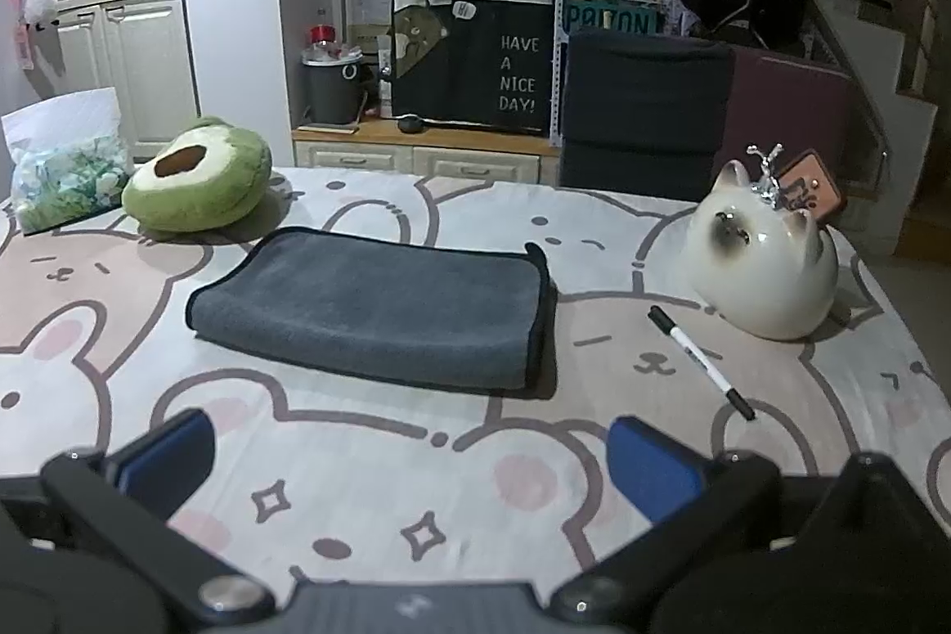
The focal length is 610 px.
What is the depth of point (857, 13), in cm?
160.0
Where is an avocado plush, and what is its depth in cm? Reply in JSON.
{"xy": [210, 174], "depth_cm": 63.2}
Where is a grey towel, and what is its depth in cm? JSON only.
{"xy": [320, 300], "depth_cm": 54.7}
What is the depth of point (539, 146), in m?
2.266
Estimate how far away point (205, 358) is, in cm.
50.0
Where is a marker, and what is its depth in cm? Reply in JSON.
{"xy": [660, 318], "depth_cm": 52.2}
